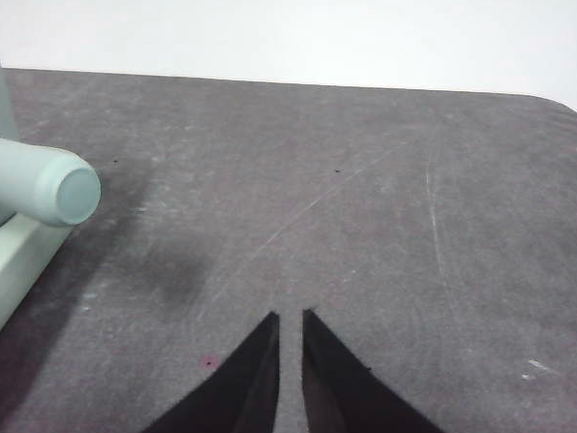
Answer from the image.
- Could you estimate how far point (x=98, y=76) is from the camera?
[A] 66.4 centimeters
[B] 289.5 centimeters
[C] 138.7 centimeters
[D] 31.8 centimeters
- A
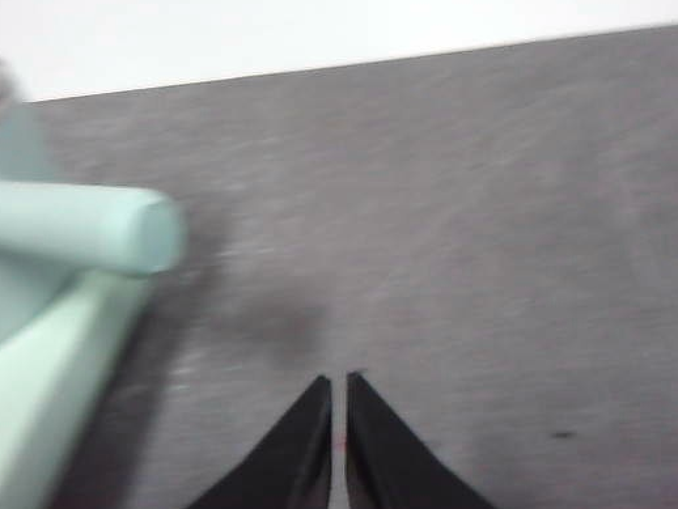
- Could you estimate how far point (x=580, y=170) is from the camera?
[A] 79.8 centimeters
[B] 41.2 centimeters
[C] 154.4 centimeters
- B
